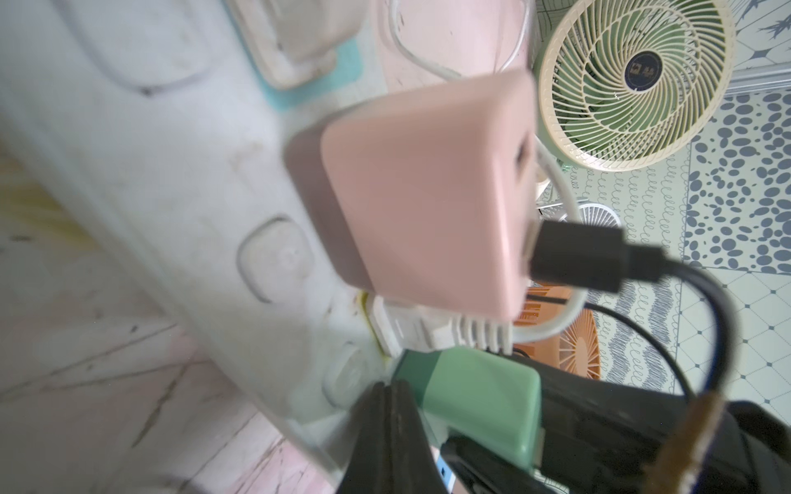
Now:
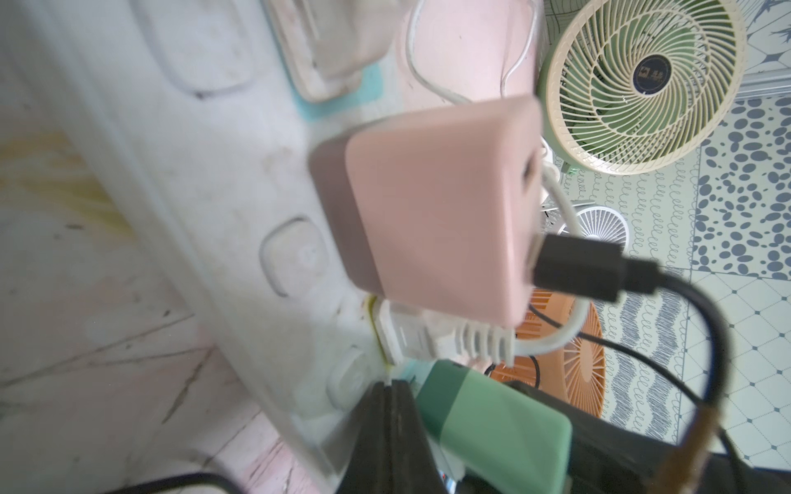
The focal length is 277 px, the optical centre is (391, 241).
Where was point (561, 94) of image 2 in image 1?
[554, 91]
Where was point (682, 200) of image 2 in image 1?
[673, 196]
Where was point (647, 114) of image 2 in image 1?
[638, 110]
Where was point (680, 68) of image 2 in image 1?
[671, 64]
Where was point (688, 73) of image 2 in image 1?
[678, 70]
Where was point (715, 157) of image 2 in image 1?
[705, 153]
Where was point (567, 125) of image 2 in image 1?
[560, 122]
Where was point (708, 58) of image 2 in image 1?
[698, 54]
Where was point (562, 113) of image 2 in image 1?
[555, 110]
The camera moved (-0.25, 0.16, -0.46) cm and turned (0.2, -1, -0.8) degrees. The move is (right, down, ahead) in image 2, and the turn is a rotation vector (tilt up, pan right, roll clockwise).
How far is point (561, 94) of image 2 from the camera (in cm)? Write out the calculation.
In image 1: (554, 91)
Lens distortion: small, but non-square pixels can throw off triangulation
Depth by eye: about 39.4 cm
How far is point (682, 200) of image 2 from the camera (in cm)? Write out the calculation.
In image 1: (673, 196)
Lens distortion: small
Without the rotation = (673, 196) rotated by (-0.2, 1, 0.8) degrees = (683, 200)
Parallax in x = 683 - 682 = 1 px, too small to triangulate
Depth by eye: about 57.9 cm
